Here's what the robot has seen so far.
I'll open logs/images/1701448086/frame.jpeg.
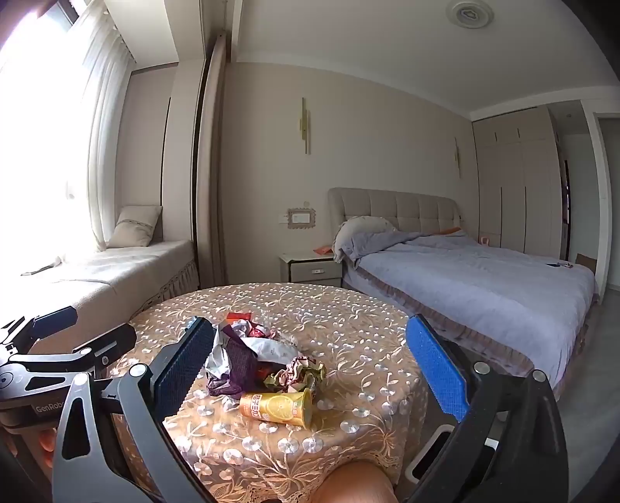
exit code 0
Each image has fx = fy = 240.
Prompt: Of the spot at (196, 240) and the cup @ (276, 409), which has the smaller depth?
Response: The cup @ (276, 409)

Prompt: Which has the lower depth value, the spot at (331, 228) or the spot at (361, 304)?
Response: The spot at (361, 304)

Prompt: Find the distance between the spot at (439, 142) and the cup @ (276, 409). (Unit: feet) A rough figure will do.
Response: Approx. 11 ft

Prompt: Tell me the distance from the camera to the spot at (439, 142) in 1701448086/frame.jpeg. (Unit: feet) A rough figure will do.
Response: Approx. 9 ft

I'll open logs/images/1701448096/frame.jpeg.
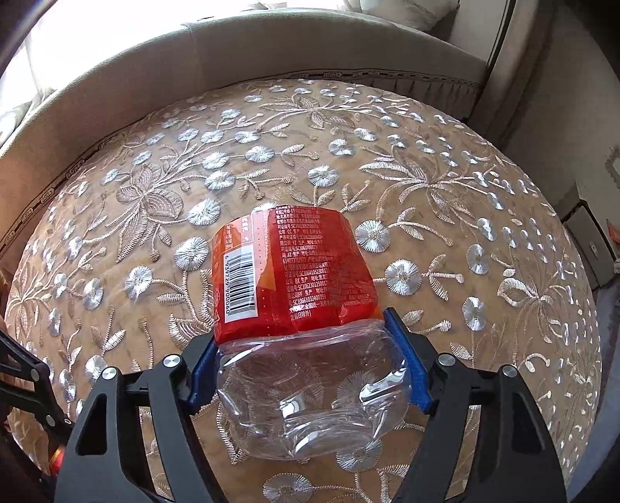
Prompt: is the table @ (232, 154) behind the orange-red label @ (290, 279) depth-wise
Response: Yes

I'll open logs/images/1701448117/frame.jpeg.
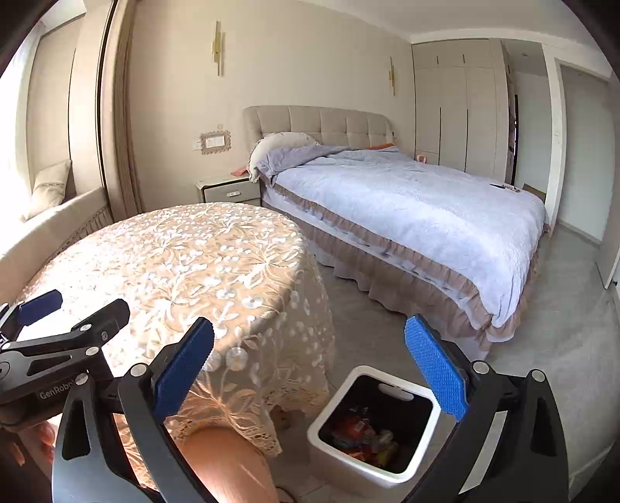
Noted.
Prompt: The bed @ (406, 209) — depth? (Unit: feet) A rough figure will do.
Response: Approx. 3 ft

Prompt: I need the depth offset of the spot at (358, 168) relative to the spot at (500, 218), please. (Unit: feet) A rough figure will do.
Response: Approx. 3 ft

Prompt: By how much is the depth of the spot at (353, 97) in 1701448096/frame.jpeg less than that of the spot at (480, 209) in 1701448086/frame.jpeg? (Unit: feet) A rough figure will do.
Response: 9 ft

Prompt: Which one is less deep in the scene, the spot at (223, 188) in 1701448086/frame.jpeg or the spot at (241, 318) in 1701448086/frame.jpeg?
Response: The spot at (241, 318) in 1701448086/frame.jpeg

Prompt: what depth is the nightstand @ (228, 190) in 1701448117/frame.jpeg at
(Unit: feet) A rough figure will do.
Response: Approx. 6 ft

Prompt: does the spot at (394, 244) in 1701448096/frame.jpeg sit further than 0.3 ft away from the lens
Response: Yes

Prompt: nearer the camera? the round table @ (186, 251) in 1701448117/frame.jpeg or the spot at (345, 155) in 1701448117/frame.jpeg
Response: The round table @ (186, 251) in 1701448117/frame.jpeg

